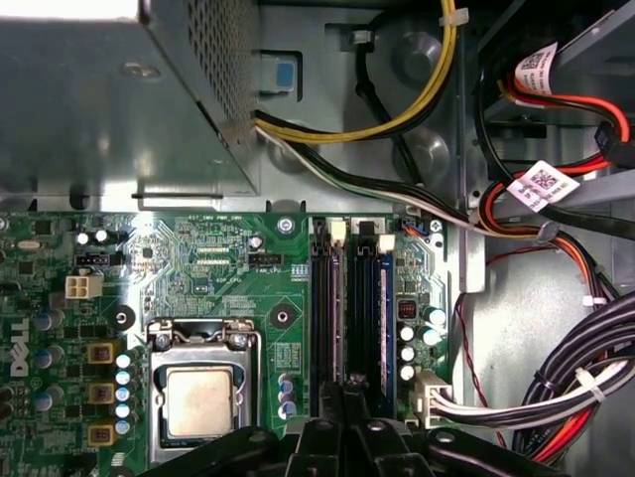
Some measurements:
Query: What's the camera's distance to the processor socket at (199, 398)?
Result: 7 in
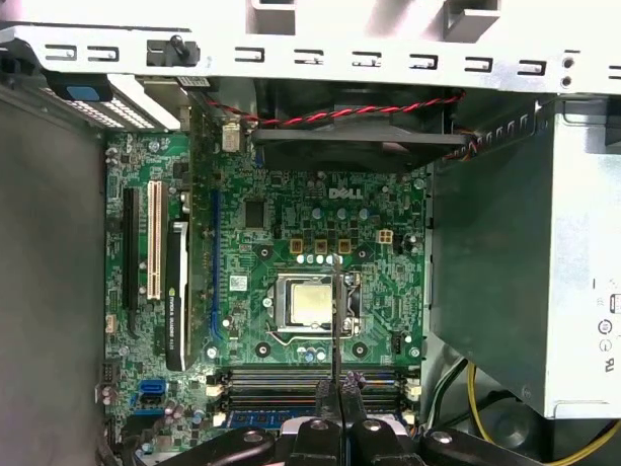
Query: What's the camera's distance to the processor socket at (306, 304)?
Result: 12 in
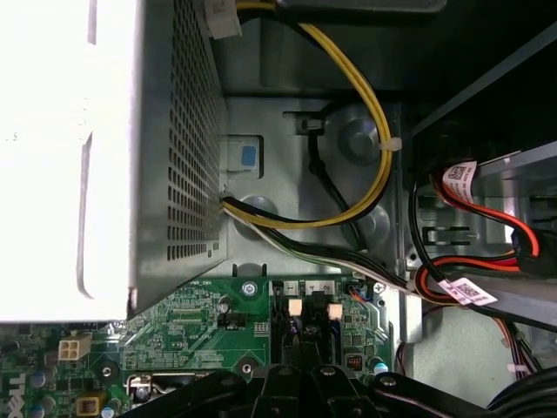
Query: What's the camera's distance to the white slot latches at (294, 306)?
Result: 7 in
